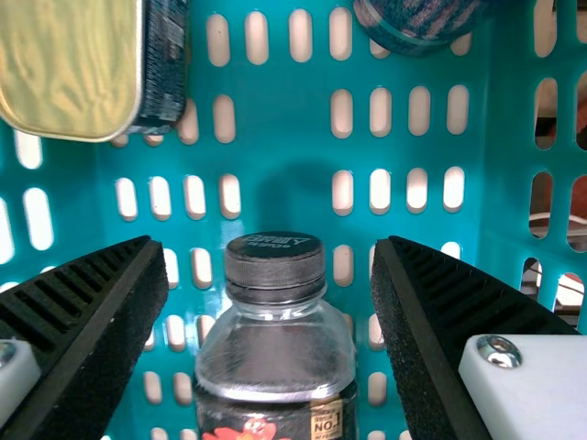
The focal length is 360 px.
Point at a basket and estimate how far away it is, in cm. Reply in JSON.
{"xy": [273, 179], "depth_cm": 17.5}
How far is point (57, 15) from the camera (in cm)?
11.8
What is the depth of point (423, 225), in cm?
17.7
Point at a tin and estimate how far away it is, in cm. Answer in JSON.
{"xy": [93, 71], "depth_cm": 12.0}
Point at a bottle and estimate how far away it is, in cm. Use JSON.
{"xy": [276, 357], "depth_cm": 12.8}
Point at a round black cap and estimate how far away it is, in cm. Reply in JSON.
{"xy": [271, 268], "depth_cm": 12.6}
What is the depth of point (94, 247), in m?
0.178
